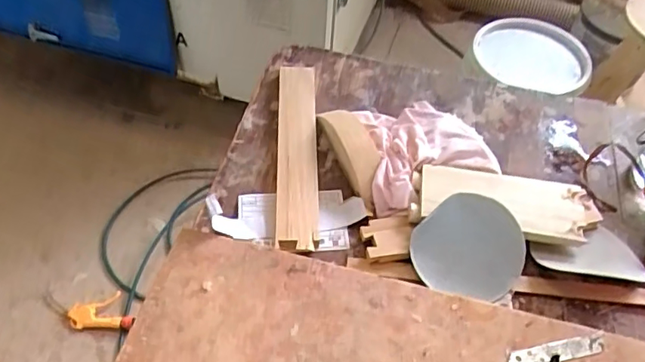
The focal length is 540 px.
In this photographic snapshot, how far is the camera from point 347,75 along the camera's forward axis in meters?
0.805

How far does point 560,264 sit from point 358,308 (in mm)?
229

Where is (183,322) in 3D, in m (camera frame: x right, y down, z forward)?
(-0.133, 0.135, 0.518)

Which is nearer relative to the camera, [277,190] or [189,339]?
[189,339]

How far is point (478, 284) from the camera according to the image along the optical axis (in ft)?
1.880

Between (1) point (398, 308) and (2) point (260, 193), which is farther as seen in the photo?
(2) point (260, 193)

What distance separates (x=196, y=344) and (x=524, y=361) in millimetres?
304

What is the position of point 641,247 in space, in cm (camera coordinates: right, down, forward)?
(36.4, 7.6, 62.1)

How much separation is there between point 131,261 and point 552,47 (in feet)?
3.986

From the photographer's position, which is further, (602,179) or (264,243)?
(602,179)

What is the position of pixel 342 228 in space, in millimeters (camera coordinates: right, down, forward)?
(22, 53, 606)

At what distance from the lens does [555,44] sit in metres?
1.433

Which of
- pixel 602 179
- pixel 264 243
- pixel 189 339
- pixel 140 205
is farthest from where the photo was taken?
pixel 140 205

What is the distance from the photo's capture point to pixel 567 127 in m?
0.736

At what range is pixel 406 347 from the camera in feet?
1.673

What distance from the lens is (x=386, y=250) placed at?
1.907 feet

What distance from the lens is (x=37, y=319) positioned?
129.4 centimetres

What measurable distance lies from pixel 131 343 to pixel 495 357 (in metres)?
0.336

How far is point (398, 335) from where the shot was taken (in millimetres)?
515

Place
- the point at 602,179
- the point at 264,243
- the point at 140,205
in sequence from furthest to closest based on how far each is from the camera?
1. the point at 140,205
2. the point at 602,179
3. the point at 264,243

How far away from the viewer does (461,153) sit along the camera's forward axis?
0.633 meters

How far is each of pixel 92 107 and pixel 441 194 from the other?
1.409m

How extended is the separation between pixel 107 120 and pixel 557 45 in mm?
1325
